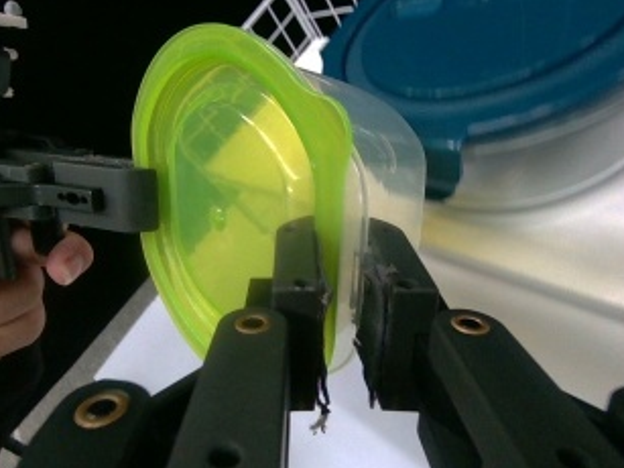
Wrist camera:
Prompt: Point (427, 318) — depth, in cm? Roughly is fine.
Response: Approx. 8 cm

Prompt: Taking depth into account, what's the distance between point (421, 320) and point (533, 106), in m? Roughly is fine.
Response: Approx. 0.10 m

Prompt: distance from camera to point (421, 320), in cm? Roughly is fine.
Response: Approx. 8 cm

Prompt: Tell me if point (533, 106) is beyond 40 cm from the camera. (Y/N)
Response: N

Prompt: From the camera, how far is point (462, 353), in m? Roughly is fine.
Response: Approx. 0.06 m

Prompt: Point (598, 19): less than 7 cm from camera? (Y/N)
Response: N

